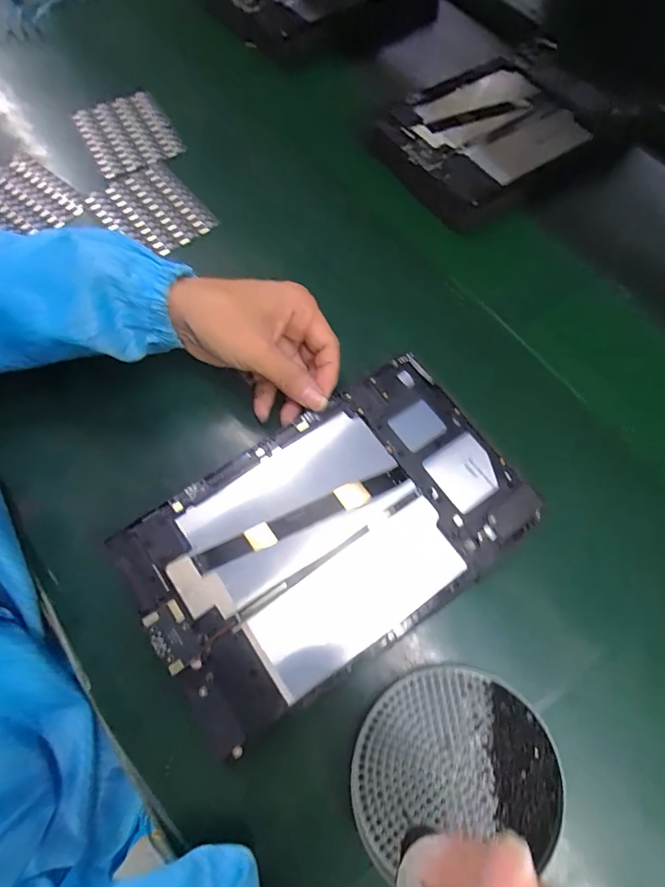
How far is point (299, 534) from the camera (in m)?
0.267
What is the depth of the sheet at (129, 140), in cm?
42.0
